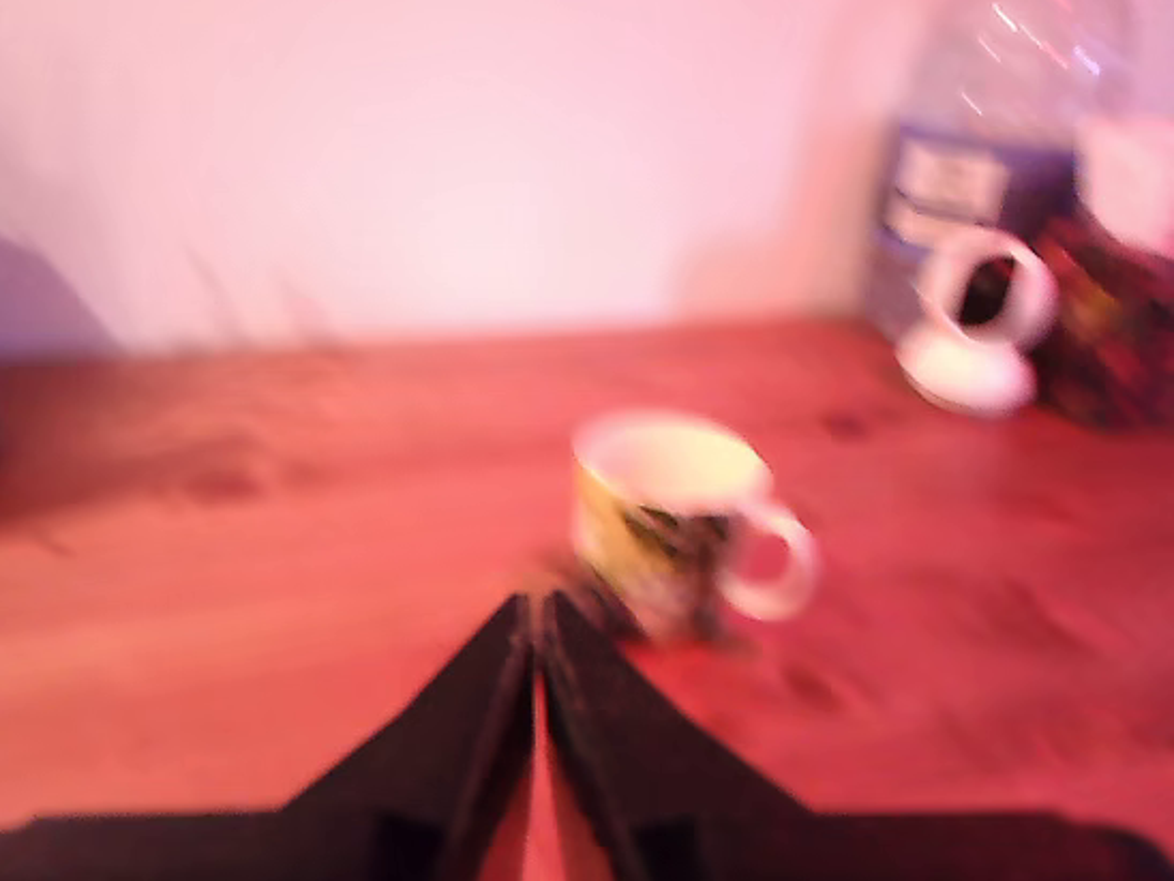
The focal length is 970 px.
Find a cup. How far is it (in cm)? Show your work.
Position in the image: (639, 509)
Endpoints: (573, 526), (802, 526)
Size in the image = 802 - 573 = 229 px
Actual size ~ 10.0 cm
Depth = focal length * actual size / size in the image = 970 * 10.0 / 229 = 42.4 cm
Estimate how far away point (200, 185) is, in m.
0.701
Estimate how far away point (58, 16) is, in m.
0.632
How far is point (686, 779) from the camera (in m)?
0.083
